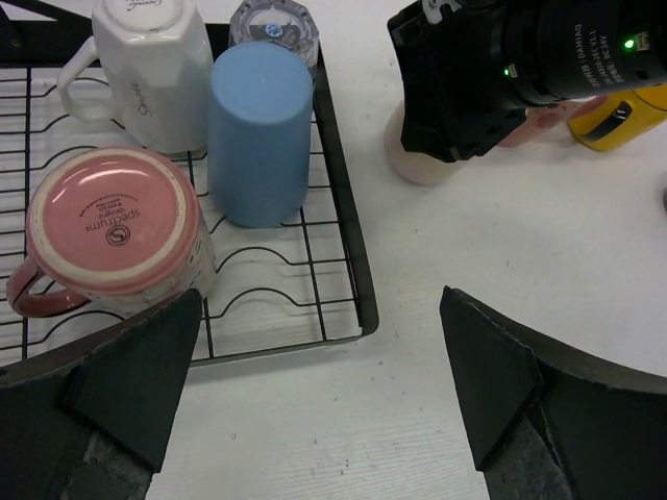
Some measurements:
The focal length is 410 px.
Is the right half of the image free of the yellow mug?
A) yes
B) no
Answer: B)
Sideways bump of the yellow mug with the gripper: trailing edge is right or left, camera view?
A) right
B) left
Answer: B)
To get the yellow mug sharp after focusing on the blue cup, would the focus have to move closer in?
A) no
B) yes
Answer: A)
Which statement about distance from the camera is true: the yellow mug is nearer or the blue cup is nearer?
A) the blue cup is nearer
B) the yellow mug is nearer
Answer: A)
